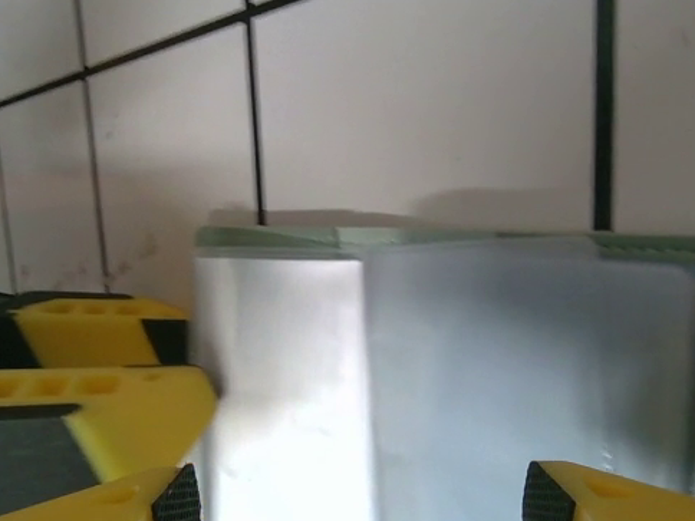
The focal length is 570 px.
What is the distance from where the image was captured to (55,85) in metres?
0.250

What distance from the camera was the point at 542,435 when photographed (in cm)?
11.7

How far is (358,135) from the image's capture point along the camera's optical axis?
14.9cm

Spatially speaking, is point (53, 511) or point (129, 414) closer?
point (53, 511)

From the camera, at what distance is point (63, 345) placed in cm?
18.5

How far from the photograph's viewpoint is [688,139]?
10.3cm

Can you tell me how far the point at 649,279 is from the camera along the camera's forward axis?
0.350ft

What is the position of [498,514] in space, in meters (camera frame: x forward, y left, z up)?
(0.125, -0.034, -0.057)

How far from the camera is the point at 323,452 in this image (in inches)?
6.17

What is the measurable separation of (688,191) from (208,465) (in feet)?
0.501

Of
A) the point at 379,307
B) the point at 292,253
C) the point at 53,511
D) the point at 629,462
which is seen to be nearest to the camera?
the point at 53,511

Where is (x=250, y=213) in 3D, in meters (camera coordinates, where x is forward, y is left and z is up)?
(0.179, 0.030, 0.015)

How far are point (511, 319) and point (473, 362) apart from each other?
0.013 meters

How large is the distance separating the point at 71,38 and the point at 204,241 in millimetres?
114

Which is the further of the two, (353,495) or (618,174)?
(353,495)

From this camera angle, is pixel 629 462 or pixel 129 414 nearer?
pixel 629 462

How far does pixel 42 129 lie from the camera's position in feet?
0.860

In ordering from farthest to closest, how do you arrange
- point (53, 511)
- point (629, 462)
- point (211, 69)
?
point (211, 69), point (629, 462), point (53, 511)

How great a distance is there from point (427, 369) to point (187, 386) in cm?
6.8

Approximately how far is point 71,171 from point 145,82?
0.228 ft

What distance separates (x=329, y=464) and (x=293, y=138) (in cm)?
9.3

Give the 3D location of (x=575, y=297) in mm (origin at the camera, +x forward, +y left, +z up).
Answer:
(114, -46, -8)

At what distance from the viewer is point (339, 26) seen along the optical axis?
14.9 centimetres
